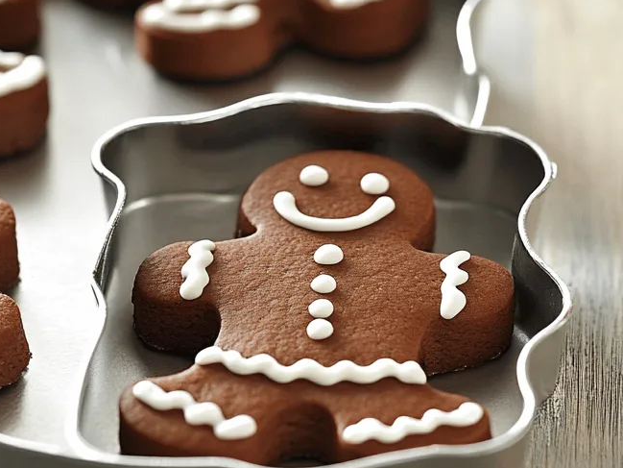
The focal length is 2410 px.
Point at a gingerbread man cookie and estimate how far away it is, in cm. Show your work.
Pixel: (318, 322)
Opposite edges: (126, 389), (500, 265)
Span in pixels = √((500 − 126)² + (389 − 265)²) = 394 px
True span ≈ 7.1 cm
Distance = focal length × true span ÷ span in pixels = 2410 × 7.1 ÷ 394 = 43.4 cm
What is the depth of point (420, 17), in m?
0.526
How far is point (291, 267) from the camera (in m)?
0.444
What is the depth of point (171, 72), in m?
0.515
